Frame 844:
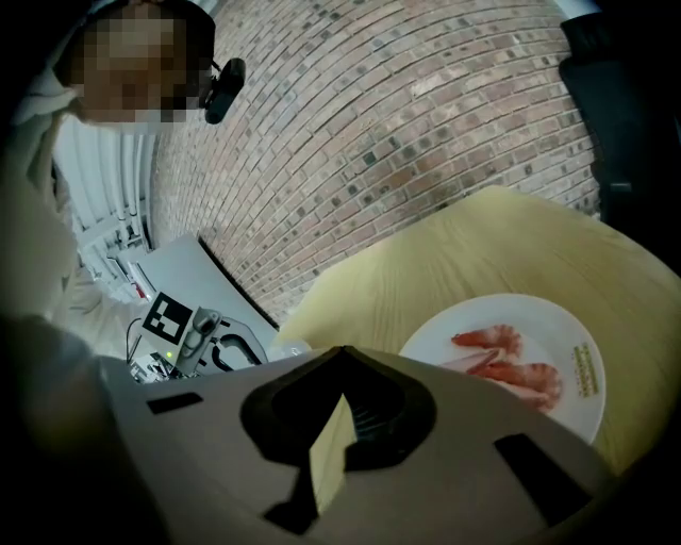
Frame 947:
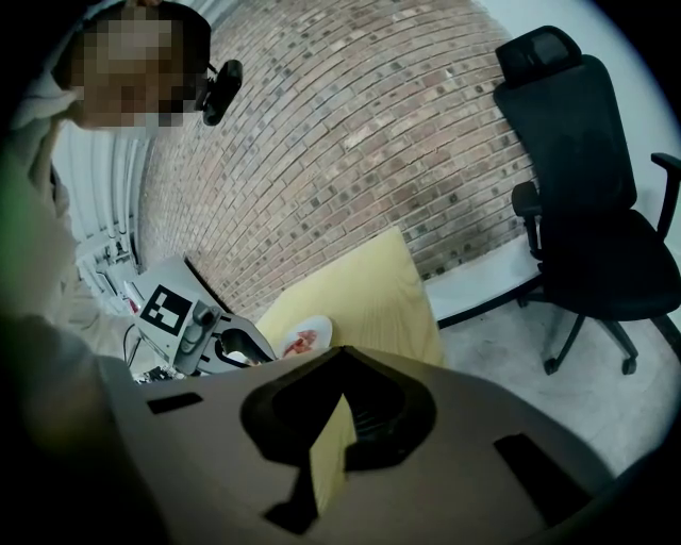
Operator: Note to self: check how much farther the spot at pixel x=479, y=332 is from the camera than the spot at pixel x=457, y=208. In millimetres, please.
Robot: 93
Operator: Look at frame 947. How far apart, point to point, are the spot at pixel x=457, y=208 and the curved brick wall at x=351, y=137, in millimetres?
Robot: 538
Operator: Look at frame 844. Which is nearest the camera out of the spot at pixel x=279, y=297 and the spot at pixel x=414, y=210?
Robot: spot at pixel x=414, y=210
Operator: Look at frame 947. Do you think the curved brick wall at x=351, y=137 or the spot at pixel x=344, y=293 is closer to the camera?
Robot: spot at pixel x=344, y=293
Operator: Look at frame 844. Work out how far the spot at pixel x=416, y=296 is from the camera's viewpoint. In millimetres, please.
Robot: 200
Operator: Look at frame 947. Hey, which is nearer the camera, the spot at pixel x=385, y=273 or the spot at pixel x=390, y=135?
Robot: spot at pixel x=385, y=273
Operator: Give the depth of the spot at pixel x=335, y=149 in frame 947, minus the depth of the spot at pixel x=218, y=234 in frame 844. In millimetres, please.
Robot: -429
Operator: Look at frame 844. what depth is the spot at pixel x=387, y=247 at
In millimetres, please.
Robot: 407
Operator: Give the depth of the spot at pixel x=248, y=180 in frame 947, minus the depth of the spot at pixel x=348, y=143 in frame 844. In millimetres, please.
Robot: 213
